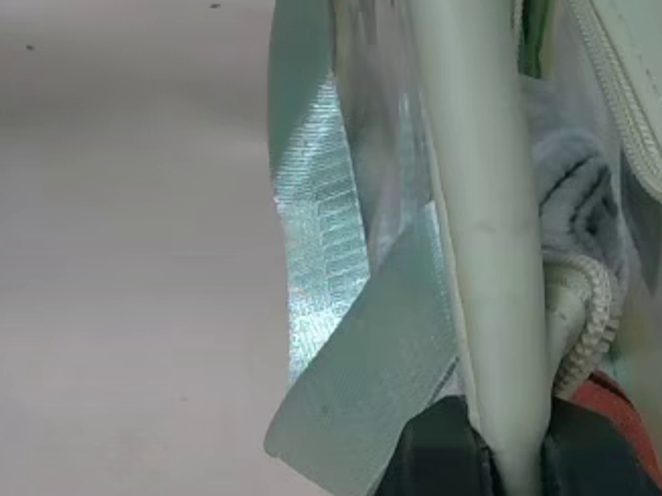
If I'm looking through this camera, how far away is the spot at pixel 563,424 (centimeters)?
Around 7.7 cm
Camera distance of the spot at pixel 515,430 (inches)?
Around 2.9 in
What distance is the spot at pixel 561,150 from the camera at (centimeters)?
Around 10.9 cm
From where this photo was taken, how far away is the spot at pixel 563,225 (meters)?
Around 0.104 m
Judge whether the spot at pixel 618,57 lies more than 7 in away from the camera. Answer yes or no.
No
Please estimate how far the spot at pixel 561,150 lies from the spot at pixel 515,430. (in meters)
Around 0.049 m
